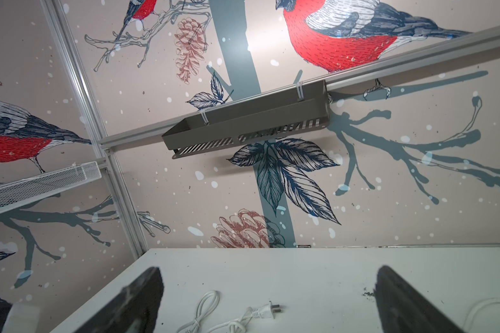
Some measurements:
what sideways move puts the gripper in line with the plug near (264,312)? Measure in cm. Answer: 0.6 centimeters left
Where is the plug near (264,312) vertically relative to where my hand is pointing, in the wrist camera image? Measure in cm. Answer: 38.0 centimeters down
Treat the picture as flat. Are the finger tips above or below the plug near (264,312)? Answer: above
